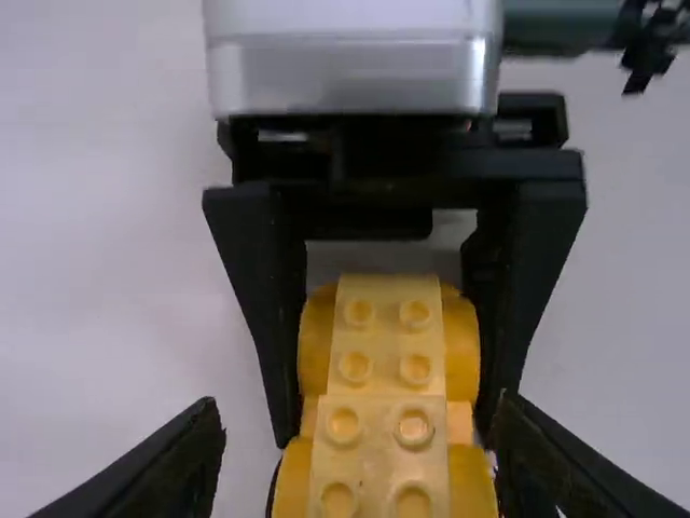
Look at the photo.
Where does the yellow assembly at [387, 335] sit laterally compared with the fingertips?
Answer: right: 0.9 centimetres
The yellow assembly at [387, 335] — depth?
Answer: 12.2 centimetres
